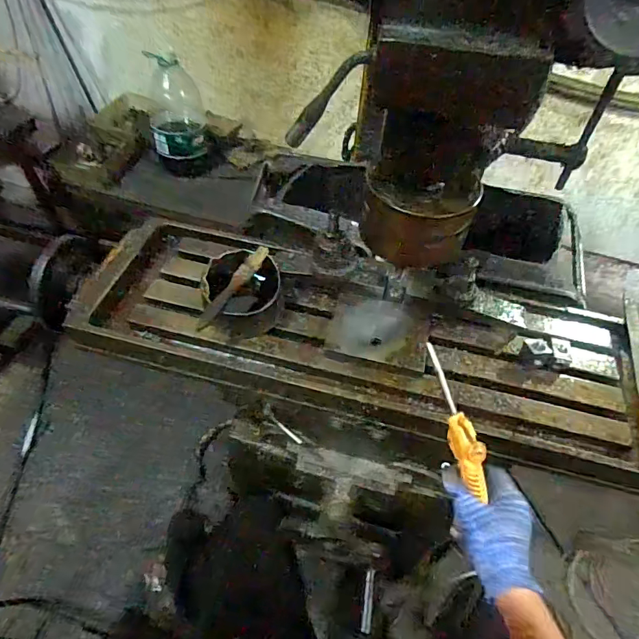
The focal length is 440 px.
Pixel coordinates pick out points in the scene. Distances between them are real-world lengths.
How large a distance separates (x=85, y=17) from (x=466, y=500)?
2.255 meters

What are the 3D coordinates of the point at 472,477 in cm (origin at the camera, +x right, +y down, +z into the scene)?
(16.0, 16.5, 45.6)

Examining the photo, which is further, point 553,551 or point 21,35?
point 21,35

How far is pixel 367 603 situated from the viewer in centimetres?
60.4

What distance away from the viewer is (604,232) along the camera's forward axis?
1.706 metres

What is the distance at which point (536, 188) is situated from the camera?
1596 millimetres

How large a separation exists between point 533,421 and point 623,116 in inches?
54.20

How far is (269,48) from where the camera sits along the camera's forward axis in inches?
59.61

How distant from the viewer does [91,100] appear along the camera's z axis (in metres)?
1.908

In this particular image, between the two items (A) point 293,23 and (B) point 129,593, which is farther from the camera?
(A) point 293,23

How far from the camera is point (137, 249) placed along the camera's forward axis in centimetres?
66.8

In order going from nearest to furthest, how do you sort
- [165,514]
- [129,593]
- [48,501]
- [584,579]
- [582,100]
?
1. [48,501]
2. [129,593]
3. [165,514]
4. [584,579]
5. [582,100]

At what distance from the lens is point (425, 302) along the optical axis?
58.3 cm

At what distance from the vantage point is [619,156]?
150.3cm

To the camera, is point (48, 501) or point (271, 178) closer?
point (48, 501)

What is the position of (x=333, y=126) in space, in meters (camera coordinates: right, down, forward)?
(0.054, -0.746, 1.684)

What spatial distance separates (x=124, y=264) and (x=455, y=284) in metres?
0.482

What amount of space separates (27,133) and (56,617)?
1.781 m

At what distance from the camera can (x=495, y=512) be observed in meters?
0.438

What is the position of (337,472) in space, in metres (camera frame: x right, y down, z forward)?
(0.026, 0.228, 0.647)

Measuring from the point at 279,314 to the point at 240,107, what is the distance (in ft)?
4.524

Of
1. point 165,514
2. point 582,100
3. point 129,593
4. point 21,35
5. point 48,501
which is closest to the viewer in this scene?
point 48,501

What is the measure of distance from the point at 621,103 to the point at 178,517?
1.700 m
